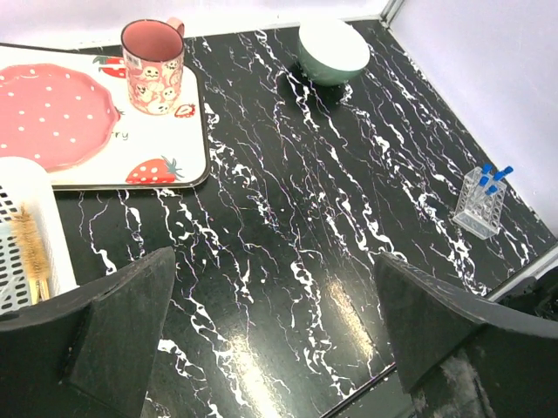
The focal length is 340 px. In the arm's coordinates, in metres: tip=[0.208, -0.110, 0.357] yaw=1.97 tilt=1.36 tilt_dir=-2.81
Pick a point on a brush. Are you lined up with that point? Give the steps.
Brush: pixel (29, 252)
Going straight down, the gripper lands at: (204, 343)
Offset right in the picture ≈ -0.216 m
Offset up in the picture ≈ 0.086 m
Picture right, in the arm's axes = (cos(yaw), sin(yaw)) = (cos(1.97), sin(1.97)) = (-0.389, 0.921)
Picture up, in the arm's axes = (-sin(yaw), cos(yaw)) = (-0.921, -0.389)
Move = offset right · picture right + offset up · picture up = -0.216 · (-0.389, 0.921) + 0.086 · (-0.921, -0.389) = (0.005, -0.232) m
Goal = tip + move = (0.208, -0.110) + (0.005, -0.232) = (0.213, -0.342) m
Distance to move = √(0.005² + (-0.232)²) = 0.232 m
Lined up (within 0.02 m)? 0.232 ≥ 0.02, so no
